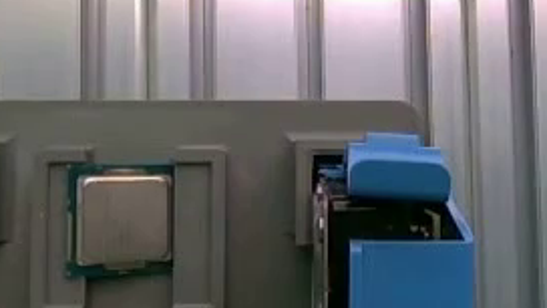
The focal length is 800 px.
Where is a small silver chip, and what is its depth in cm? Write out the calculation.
Position in the image: (123, 210)
Endpoints: (121, 174), (121, 268)
Span in the image = 268 − 174 = 94 px
True span ≈ 3.2 cm
Depth = focal length × true span / span in the image = 800 × 3.2 / 94 = 27.2 cm
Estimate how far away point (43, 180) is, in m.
0.268
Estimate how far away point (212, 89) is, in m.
0.292
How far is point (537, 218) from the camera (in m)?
0.296
